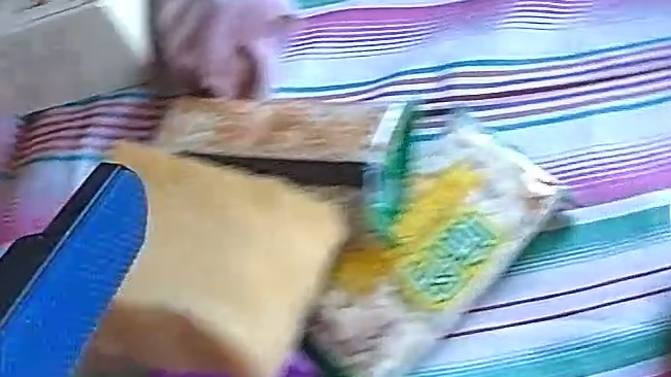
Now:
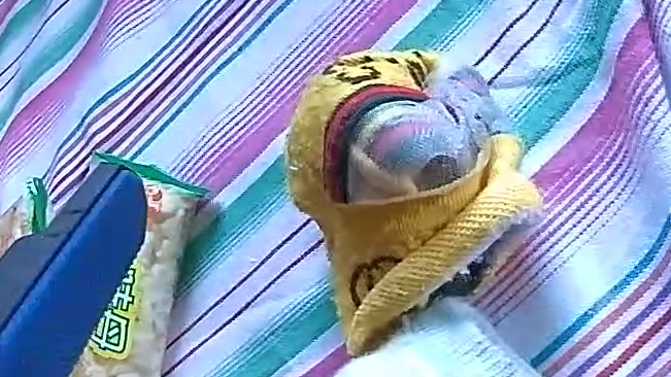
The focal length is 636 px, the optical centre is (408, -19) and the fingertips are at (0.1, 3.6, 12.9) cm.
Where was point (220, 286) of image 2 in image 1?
[549, 286]
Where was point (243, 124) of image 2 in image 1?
[618, 166]
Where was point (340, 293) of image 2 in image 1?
out of view
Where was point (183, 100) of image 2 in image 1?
[565, 113]
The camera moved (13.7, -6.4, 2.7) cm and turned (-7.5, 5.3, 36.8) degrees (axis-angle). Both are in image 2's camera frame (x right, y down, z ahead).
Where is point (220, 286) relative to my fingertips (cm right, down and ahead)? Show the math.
Match in image 1: (549, 286)
Lens distortion: too large to triangulate
Depth ≈ 18.6 cm
Right of the camera ≈ -6.2 cm
Down from the camera ≈ 10.1 cm
Offset = (right, down, depth) - fingertips = (-6.2, 10.1, 18.6) - (0.1, 3.6, 12.9) = (-6.3, 6.5, 5.7) cm
Would the fingertips close on that exact spot? no
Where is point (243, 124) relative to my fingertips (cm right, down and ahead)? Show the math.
Match in image 1: (618, 166)
Lens distortion: too large to triangulate
Depth ≈ 21.4 cm
Right of the camera ≈ -5.8 cm
Down from the camera ≈ 5.0 cm
Offset = (right, down, depth) - fingertips = (-5.8, 5.0, 21.4) - (0.1, 3.6, 12.9) = (-5.9, 1.4, 8.5) cm
Would the fingertips close on that exact spot? no
